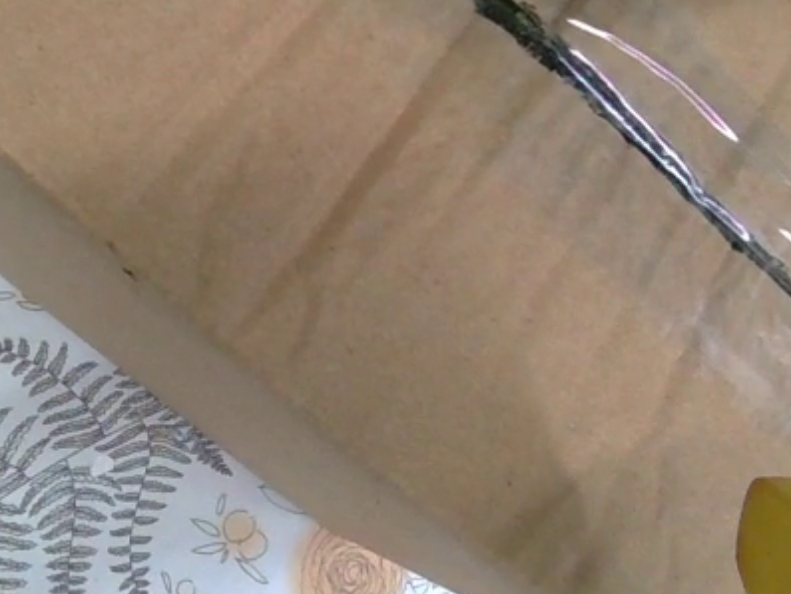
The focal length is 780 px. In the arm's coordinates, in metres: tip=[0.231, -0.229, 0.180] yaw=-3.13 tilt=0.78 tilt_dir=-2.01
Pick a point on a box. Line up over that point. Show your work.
Box: at (84, 0)
Going straight down, the gripper lands at: (130, 469)
Gap right in the picture ≈ -0.034 m
Gap up in the picture ≈ 0.061 m
Picture right, in the arm's axes = (cos(yaw), sin(yaw)) = (cos(-3.13), sin(-3.13)) = (-1.000, -0.012)
Picture up, in the arm's axes = (-sin(yaw), cos(yaw)) = (0.012, -1.000)
Move = gap right × picture right + gap up × picture up = -0.034 × (-1.000, -0.012) + 0.061 × (0.012, -1.000) = (0.035, -0.061) m
Goal = tip + move = (0.231, -0.229) + (0.035, -0.061) = (0.266, -0.290) m
Distance to move = √(0.035² + (-0.061)²) = 0.070 m
Lined up to begin with (within 0.02 m)? 0.070 ≥ 0.02, so no
